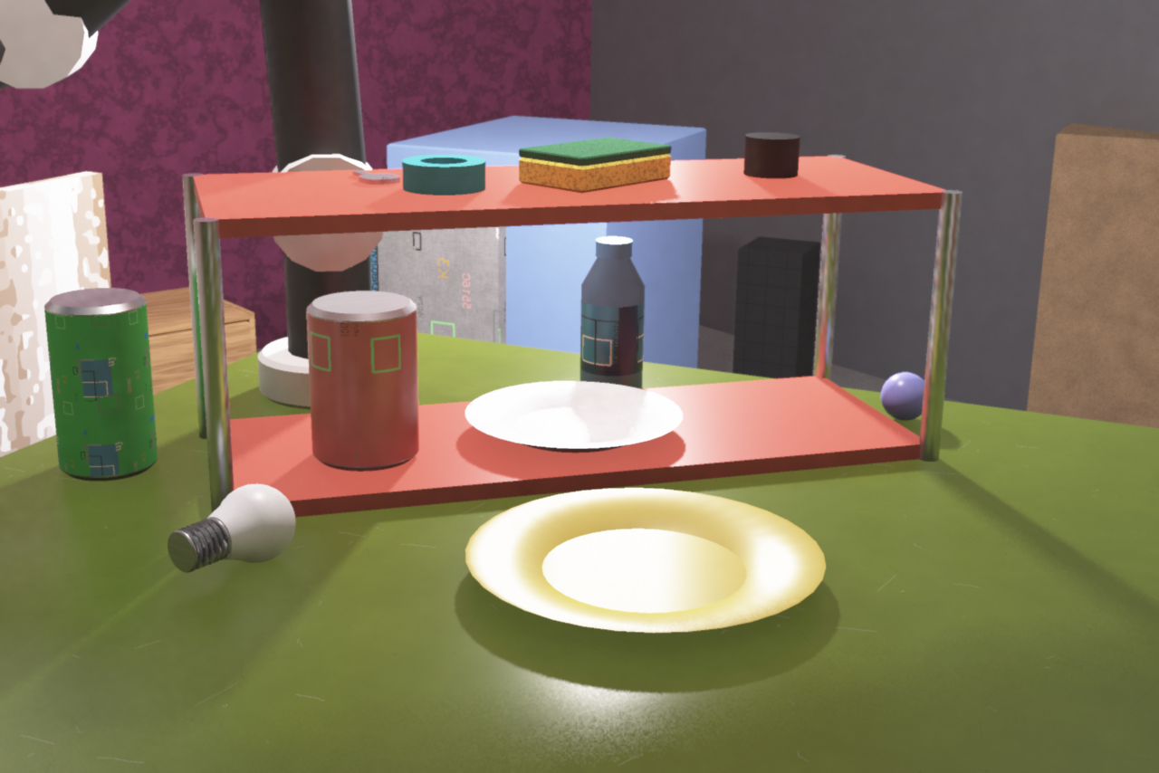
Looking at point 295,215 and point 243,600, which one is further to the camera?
point 295,215

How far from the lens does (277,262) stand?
4764 mm

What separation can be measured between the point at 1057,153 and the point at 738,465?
2.93 m

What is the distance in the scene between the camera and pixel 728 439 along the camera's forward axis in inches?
42.21

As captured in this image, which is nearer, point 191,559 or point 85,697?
point 85,697

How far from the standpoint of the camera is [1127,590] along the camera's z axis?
0.86m

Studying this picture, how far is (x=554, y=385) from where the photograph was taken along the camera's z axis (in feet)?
3.77

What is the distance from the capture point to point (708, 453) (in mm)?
1043

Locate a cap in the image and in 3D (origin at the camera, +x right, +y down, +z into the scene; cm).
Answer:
(771, 155), at (13.8, -16.6, 105.7)

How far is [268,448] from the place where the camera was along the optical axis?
40.92 inches

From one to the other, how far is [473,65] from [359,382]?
13.903 feet

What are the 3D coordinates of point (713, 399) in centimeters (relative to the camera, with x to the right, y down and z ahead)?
(10.7, 1.0, 116.5)

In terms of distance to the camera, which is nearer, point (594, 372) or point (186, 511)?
point (186, 511)

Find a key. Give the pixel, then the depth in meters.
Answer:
[377, 177], 1.018 meters

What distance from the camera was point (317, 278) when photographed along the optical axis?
3.786 feet

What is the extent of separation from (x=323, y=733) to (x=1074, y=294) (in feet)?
11.07

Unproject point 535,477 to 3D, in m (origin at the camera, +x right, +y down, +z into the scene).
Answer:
(-0.030, 0.061, 0.991)

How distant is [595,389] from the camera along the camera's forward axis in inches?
45.03

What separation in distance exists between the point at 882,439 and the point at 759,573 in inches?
10.21
